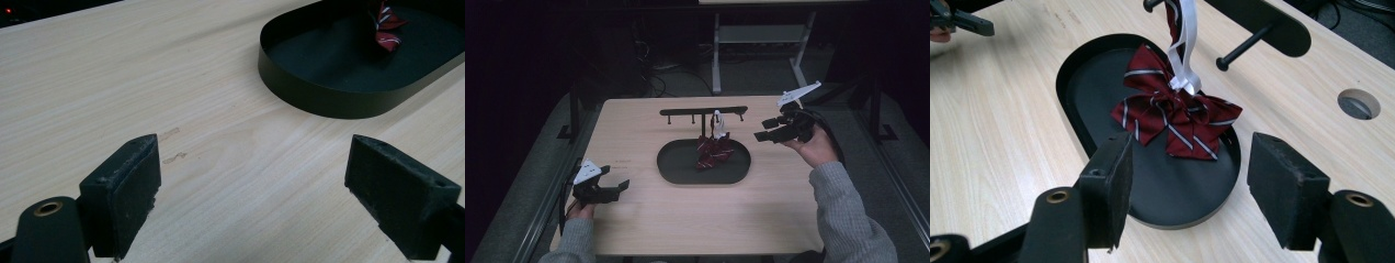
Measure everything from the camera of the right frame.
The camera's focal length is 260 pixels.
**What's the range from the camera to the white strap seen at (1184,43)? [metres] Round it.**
It's 0.20 metres away.

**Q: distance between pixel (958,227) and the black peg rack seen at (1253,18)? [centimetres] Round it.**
Roughly 36 centimetres.

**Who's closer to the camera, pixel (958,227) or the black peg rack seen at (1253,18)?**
Pretty sure it's the black peg rack seen at (1253,18).

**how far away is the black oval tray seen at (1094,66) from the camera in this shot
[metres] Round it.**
Looks like 0.39 metres.

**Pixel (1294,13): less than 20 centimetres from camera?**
no

